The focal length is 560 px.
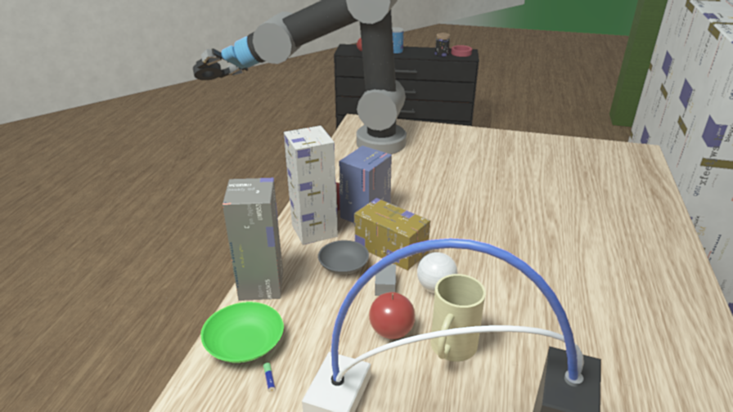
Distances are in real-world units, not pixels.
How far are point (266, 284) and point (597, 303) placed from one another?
0.536m

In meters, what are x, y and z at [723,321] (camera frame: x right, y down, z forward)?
(0.558, 0.181, 0.882)

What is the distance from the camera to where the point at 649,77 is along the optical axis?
2293 millimetres

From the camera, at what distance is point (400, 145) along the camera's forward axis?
4.421ft

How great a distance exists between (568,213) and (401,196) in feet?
1.117

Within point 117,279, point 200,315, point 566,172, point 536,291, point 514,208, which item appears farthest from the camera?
point 117,279

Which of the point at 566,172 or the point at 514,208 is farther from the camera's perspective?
the point at 566,172

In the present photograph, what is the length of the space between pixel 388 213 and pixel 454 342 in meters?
0.288

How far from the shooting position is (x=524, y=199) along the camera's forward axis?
3.882ft

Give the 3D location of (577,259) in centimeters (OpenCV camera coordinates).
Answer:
(37.8, 9.6, 101.2)

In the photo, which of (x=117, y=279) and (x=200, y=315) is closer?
(x=200, y=315)

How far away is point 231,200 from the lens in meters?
0.825

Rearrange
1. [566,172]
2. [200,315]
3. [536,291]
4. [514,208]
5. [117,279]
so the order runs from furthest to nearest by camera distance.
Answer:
[117,279], [200,315], [566,172], [514,208], [536,291]

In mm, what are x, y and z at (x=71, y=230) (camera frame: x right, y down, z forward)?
(-1253, 106, 2399)

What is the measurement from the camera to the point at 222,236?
2.366 meters

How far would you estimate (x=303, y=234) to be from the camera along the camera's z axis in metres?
1.034

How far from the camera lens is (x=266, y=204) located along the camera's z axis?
2.699 ft

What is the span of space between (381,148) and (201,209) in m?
1.444

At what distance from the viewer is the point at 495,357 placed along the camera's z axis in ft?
2.690

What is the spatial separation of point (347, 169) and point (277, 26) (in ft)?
1.391

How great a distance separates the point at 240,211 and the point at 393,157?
582mm

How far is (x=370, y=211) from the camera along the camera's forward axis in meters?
1.010

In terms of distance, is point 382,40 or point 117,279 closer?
point 382,40
